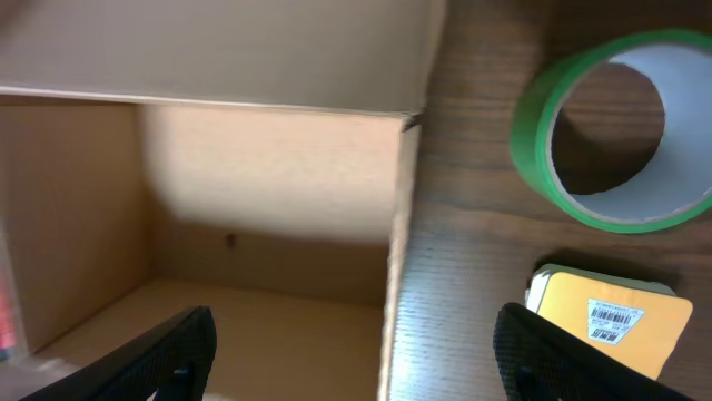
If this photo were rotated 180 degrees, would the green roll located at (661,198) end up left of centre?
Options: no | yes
yes
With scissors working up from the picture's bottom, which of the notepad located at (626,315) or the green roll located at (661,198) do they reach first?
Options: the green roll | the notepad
the notepad
